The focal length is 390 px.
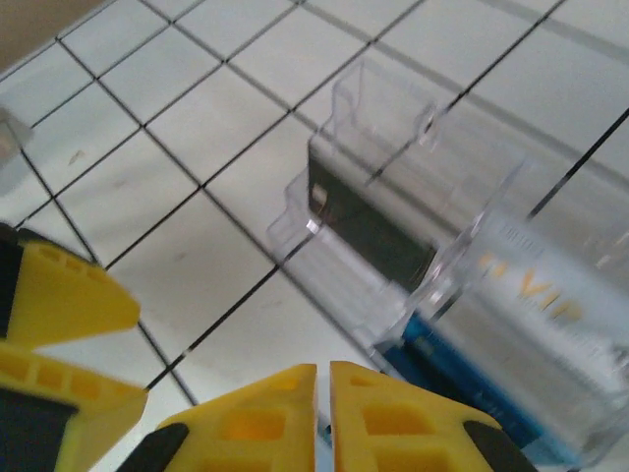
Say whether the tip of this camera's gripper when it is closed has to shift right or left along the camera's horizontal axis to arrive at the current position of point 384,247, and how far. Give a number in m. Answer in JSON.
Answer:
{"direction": "right", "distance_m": 0.036}

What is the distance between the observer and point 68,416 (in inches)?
4.60

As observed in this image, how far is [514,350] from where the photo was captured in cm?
22.4

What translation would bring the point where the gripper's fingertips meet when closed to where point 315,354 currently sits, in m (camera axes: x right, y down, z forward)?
(-0.001, 0.038, 0.152)

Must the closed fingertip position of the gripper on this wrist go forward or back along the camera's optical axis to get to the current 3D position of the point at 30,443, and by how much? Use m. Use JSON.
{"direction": "forward", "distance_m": 0.020}

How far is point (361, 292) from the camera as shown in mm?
255

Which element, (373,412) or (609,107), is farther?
(609,107)

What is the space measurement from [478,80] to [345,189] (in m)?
0.186

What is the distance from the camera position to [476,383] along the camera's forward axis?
7.32 inches

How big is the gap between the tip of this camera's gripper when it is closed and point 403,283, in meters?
0.130

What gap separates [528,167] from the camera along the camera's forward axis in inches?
10.62

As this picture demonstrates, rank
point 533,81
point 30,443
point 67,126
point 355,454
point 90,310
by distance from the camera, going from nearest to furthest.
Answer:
point 355,454 < point 30,443 < point 90,310 < point 533,81 < point 67,126

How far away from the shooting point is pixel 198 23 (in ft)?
1.317

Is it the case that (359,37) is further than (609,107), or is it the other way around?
(359,37)

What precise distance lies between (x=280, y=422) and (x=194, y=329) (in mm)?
214

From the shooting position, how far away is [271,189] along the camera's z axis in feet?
0.988

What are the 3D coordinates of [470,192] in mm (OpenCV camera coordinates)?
(109, -33, 270)

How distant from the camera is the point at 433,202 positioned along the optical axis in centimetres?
27.2

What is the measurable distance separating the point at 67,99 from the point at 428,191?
368mm

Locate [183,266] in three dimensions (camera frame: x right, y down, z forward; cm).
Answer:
(-9.7, 2.0, 28.7)

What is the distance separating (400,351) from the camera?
0.228m

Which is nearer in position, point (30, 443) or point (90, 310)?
point (30, 443)

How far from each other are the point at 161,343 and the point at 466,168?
0.811 ft

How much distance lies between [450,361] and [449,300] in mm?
56

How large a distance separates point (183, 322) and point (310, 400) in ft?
0.721

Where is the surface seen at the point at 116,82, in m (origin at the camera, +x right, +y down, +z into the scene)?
(-0.199, -0.159, 0.386)

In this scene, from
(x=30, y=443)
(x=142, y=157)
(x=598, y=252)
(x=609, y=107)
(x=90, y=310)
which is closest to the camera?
(x=30, y=443)
